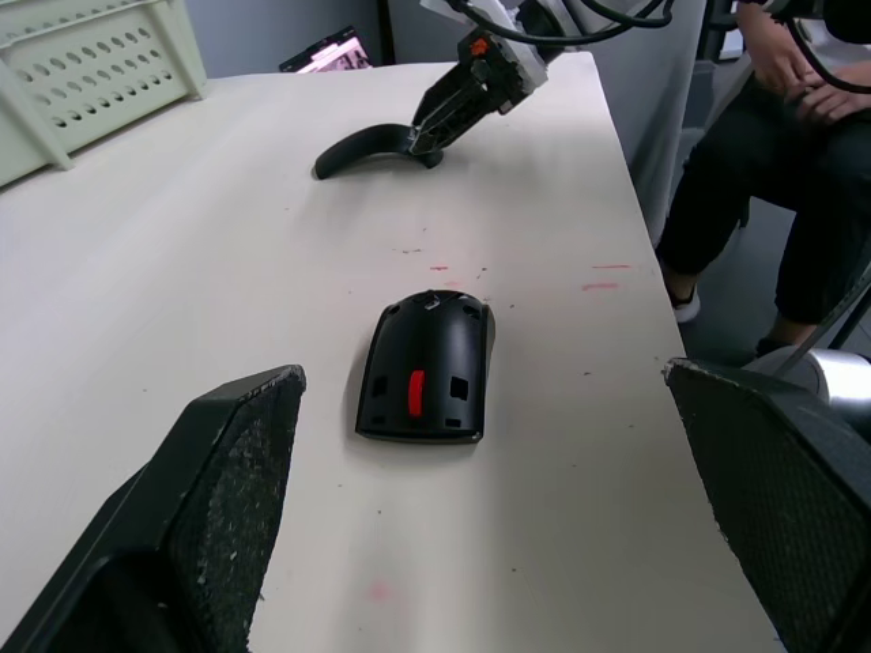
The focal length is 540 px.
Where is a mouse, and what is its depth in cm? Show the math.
Position in the image: (428, 361)
Edge pixels: (367, 359), (488, 373)
Apparent size = sqrt((488 - 367)^2 + (373 - 359)^2) = 122 px
Real size ≈ 5.7 cm
Depth = focal length * real size / apparent size = 540 * 5.7 / 122 = 25.2 cm
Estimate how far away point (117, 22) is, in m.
0.58
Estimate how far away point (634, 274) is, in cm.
31.8
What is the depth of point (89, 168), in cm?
57.2
